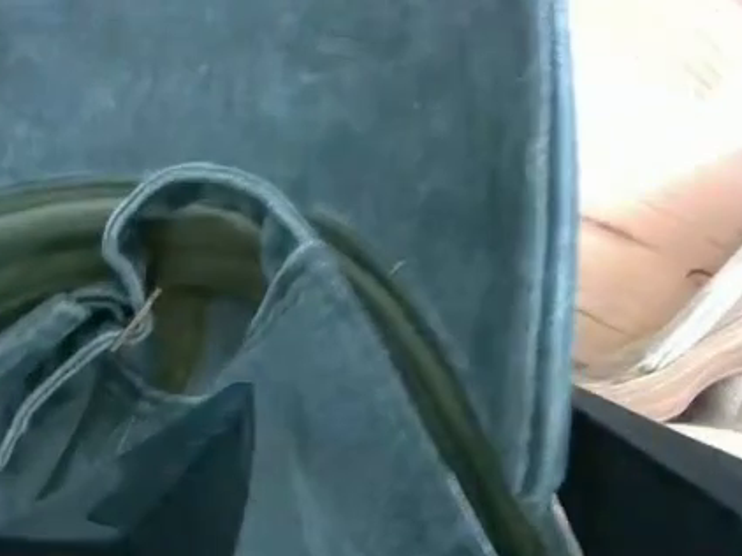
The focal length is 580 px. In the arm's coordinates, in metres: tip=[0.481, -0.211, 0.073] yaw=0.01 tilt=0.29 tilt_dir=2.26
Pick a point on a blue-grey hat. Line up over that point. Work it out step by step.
Blue-grey hat: pixel (340, 423)
Going straight down, the gripper lands at: (408, 412)
Offset right in the picture ≈ -0.014 m
Offset up in the picture ≈ -0.003 m
Picture right, in the arm's axes = (cos(yaw), sin(yaw)) = (cos(0.01), sin(0.01)) = (1.000, 0.010)
Picture up, in the arm's axes = (-sin(yaw), cos(yaw)) = (-0.010, 1.000)
Move = offset right × picture right + offset up × picture up = -0.014 × (1.000, 0.010) + (-0.003) × (-0.010, 1.000) = (-0.014, -0.003) m
Goal = tip + move = (0.481, -0.211) + (-0.014, -0.003) = (0.467, -0.214) m
Length of the move = √((-0.014)² + (-0.003)²) = 0.014 m
Lined up to begin with (within 0.02 m)? 0.014 < 0.02, so yes
